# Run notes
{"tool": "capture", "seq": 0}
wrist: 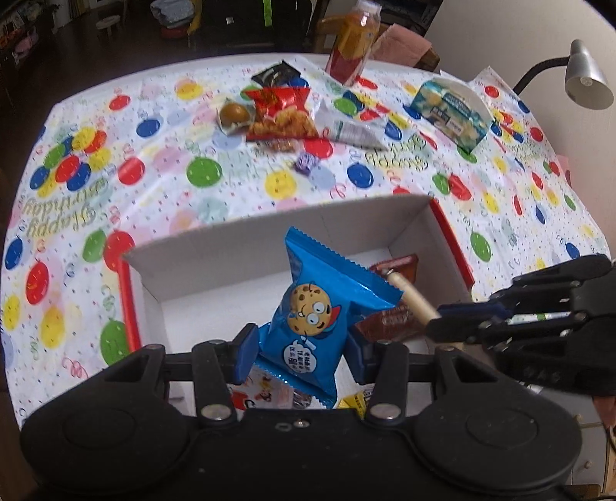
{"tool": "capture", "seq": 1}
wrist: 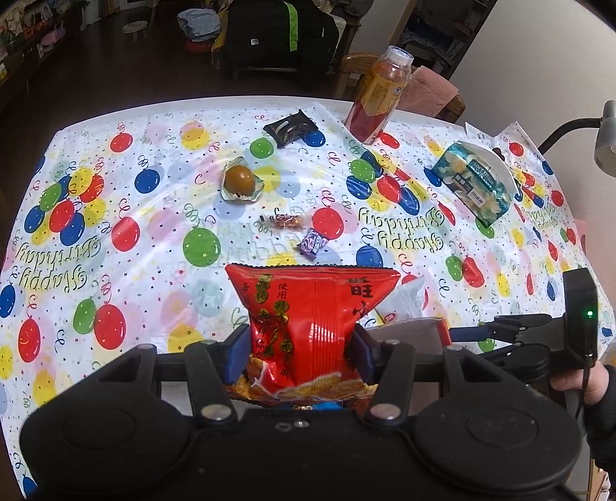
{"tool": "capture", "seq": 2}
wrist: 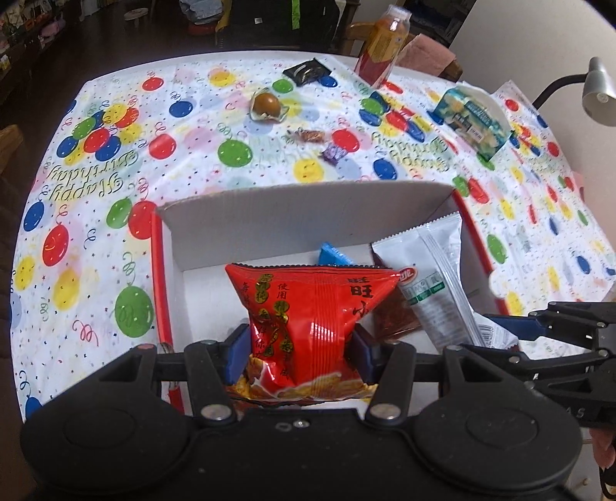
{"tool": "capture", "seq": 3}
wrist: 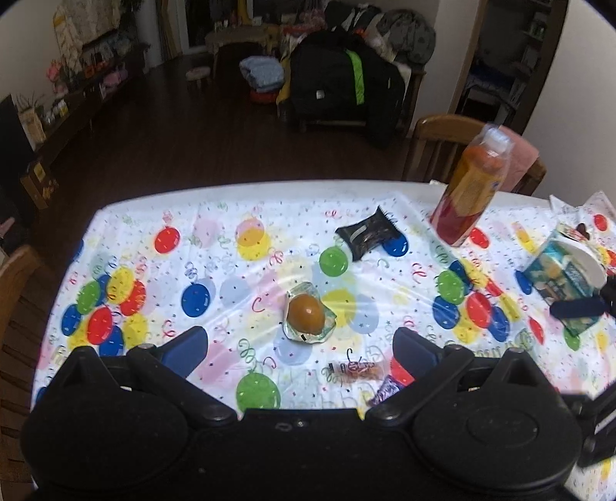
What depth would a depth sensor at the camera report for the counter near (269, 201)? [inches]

The camera is 16.8 inches from the counter near (269, 201).

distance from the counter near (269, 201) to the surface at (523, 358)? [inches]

Somewhere around 15.6 inches.

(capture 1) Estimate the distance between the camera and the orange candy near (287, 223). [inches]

It's 14.3 inches away.

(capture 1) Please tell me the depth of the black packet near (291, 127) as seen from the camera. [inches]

The depth is 16.3 inches.

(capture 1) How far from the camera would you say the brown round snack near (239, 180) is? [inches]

Its depth is about 13.7 inches.

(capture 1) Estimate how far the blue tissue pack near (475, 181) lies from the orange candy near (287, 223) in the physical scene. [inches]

Roughly 13.7 inches.

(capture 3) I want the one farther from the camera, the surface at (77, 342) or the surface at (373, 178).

The surface at (373, 178), it's more distant.

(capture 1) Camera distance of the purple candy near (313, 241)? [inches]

13.9 inches or so.

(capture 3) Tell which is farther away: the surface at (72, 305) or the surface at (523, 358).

The surface at (72, 305) is further away.

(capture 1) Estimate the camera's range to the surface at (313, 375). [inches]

Close to 5.1 inches.

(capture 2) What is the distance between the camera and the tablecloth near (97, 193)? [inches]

11.1 inches or so.

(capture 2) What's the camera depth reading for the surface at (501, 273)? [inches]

Approximately 14.4 inches.

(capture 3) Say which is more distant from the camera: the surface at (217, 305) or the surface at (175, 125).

The surface at (175, 125) sits farther back.

